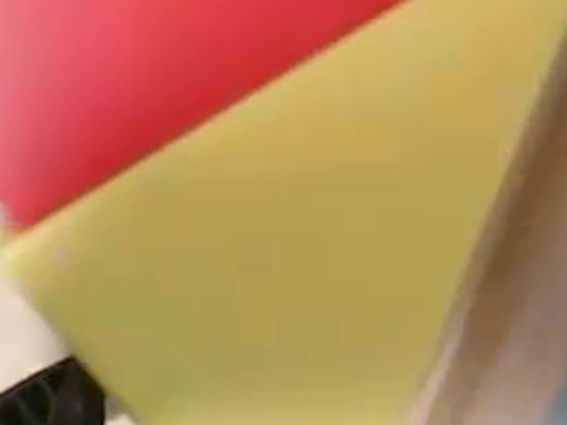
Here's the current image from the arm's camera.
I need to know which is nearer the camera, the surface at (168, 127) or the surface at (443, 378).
That would be the surface at (168, 127).
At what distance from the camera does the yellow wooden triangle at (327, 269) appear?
The camera is 10.5 cm from the yellow wooden triangle at (327, 269).
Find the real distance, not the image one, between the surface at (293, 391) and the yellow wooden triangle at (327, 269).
Approximately 1.6 cm.
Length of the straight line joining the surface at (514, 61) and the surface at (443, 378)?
The distance is about 4.2 cm.
